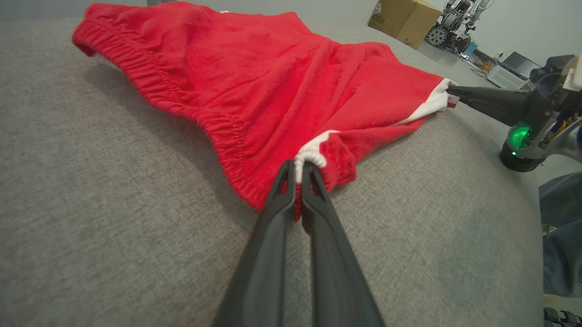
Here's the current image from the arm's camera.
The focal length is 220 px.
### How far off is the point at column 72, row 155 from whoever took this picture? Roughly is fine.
9 centimetres

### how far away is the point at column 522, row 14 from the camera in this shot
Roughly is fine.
213 centimetres

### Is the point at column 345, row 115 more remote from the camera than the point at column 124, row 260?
yes

